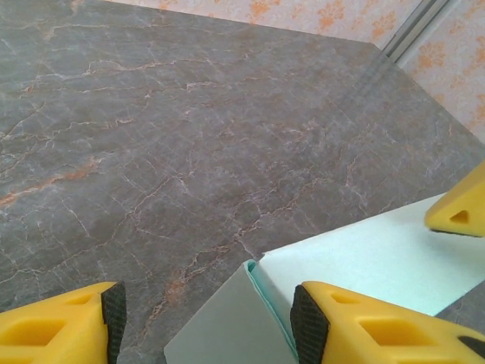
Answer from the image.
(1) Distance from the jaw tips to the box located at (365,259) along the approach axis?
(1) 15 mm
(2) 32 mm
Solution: (2)
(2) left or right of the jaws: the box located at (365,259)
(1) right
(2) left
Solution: (1)
